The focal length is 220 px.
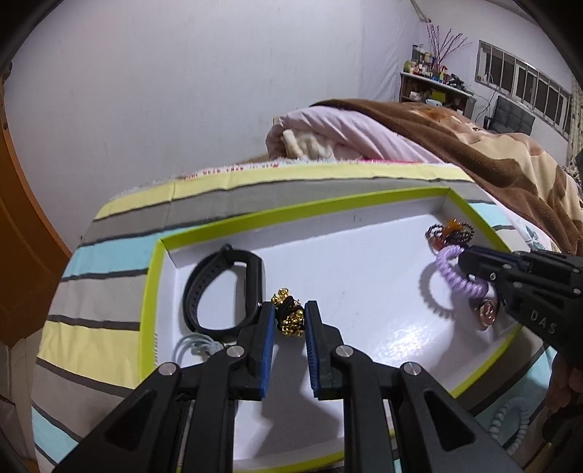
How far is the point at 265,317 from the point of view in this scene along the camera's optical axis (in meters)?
0.103

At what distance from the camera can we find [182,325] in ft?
0.426

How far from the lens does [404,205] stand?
186mm

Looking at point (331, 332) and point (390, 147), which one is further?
point (390, 147)

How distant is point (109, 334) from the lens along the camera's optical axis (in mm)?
122

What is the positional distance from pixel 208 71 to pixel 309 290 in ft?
3.657

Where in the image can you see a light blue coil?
(506, 421)

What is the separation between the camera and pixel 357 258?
6.54 inches

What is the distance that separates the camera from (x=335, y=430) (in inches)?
3.43

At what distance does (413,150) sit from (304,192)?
316mm

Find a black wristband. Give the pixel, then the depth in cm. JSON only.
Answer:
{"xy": [204, 287], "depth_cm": 14.7}

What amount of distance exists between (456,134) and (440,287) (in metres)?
0.631

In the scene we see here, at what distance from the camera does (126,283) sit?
155mm

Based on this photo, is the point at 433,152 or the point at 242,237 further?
the point at 433,152

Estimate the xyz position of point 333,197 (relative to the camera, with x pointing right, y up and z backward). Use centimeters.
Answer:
(4.7, 5.4, -22.1)

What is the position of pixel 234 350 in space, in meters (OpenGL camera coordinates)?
(-0.020, -0.037, -0.076)

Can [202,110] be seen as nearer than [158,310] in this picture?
No

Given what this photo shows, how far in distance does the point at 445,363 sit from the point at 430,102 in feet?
7.648

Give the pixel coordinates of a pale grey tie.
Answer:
[196, 345]

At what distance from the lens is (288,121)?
1.654 feet
